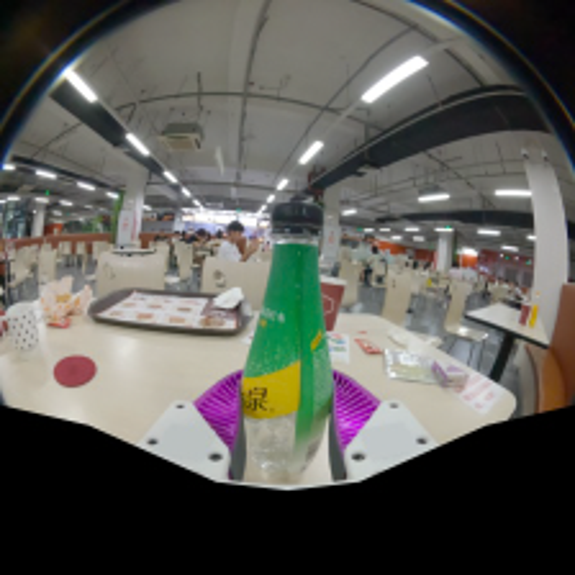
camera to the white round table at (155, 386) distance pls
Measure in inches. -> Maybe 9.0 in.
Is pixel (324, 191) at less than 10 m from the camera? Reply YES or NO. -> YES
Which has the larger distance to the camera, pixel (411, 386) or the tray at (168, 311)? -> My answer is the tray at (168, 311).
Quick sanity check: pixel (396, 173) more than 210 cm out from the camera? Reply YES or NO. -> YES
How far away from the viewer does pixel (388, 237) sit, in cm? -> I'd say 720.9 cm.
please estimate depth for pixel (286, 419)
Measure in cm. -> It's 9.4 cm away.
